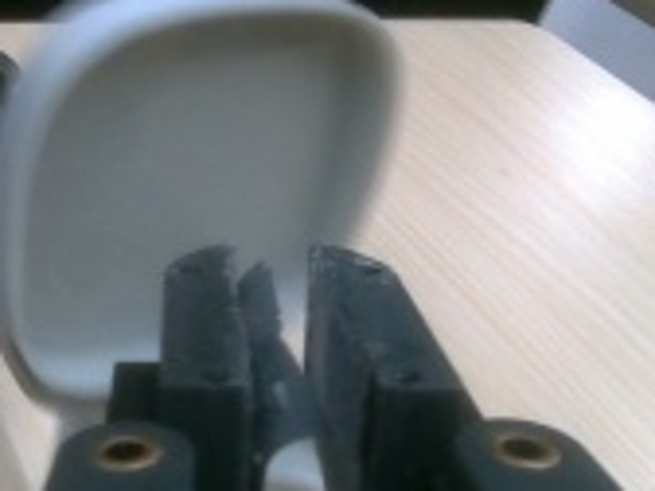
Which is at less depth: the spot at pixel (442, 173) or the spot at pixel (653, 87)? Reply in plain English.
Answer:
Between the spot at pixel (442, 173) and the spot at pixel (653, 87), the one closer to the camera is the spot at pixel (442, 173).
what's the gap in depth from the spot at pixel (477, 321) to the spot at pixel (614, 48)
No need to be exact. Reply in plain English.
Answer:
The difference in camera distance, the spot at pixel (614, 48) minus the spot at pixel (477, 321), is 143 cm.
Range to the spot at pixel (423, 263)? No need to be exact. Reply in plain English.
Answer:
The camera is separated from the spot at pixel (423, 263) by 40 cm.
